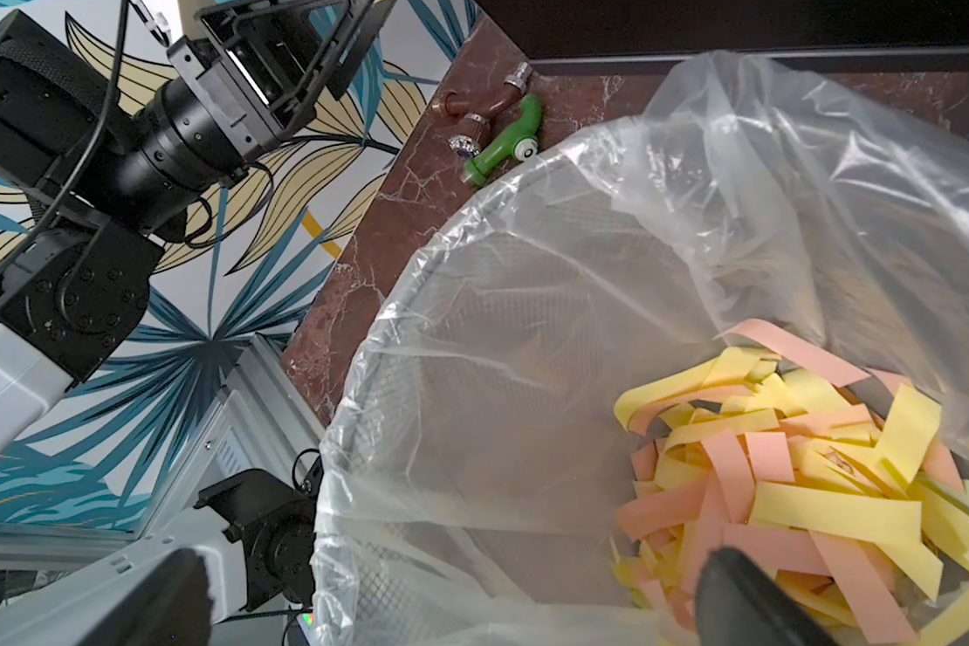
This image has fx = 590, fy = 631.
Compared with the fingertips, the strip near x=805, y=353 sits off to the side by 0.17 m right.
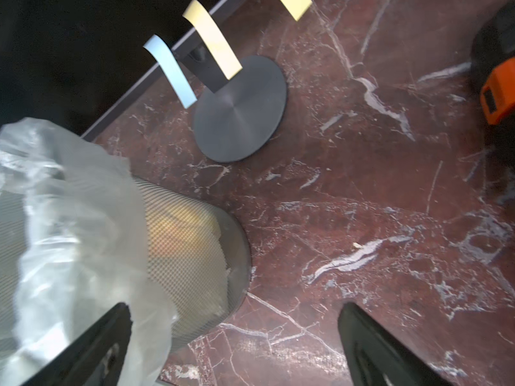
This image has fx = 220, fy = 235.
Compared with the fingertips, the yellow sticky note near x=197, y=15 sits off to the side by 0.04 m left.
